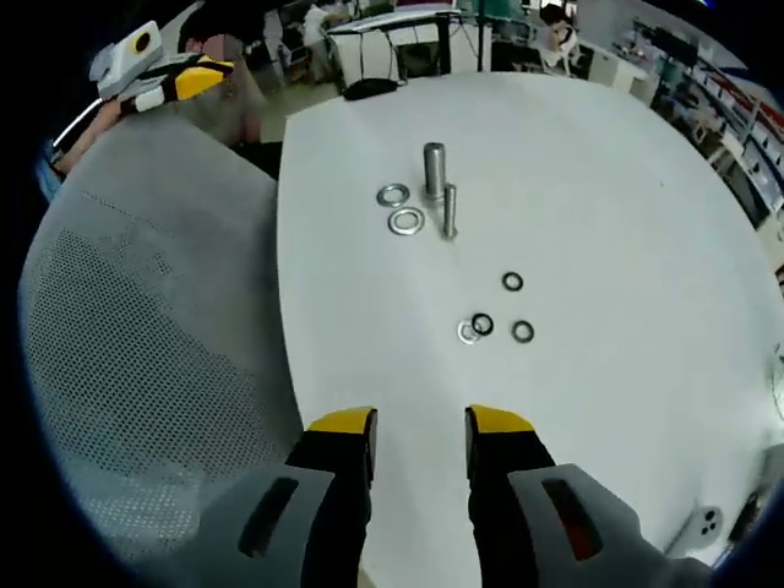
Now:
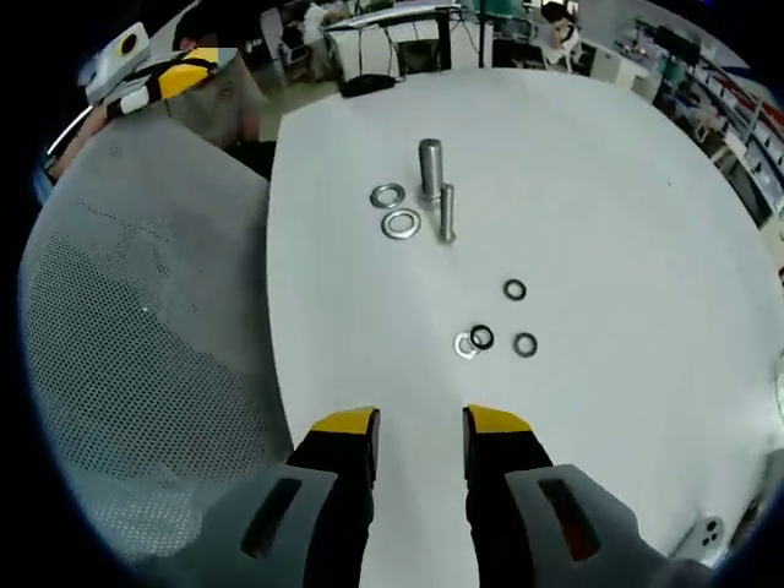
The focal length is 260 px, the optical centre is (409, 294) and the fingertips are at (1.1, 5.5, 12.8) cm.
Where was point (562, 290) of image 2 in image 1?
[558, 283]
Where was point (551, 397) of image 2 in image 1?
[548, 382]
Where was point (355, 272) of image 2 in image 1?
[363, 267]
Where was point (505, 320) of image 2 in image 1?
[504, 309]
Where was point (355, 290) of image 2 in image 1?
[363, 284]
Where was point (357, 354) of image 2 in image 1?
[364, 346]
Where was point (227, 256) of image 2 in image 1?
[235, 255]
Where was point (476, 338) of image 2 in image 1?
[477, 325]
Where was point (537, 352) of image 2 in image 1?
[534, 338]
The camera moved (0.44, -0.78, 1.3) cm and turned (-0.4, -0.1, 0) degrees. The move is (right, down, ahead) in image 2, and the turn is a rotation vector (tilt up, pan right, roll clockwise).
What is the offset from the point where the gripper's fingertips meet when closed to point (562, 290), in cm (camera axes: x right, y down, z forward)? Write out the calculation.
Match in image 1: (558, 283)
Lens distortion: too large to triangulate
Depth ≈ 18.4 cm
Right of the camera ≈ 12.4 cm
Down from the camera ≈ -0.3 cm
From the fingertips = (right, down, depth) - fingertips = (12.4, -0.3, 18.4) - (1.1, 5.5, 12.8) = (11.3, -5.8, 5.6) cm
Between the fingers? no
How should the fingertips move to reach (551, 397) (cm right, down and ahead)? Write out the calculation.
Match in image 1: (548, 382)
Lens distortion: too large to triangulate
Depth ≈ 15.1 cm
Right of the camera ≈ 9.9 cm
Down from the camera ≈ 7.2 cm
From the fingertips = (right, down, depth) - fingertips = (9.9, 7.2, 15.1) - (1.1, 5.5, 12.8) = (8.8, 1.7, 2.3) cm
Between the fingers? no
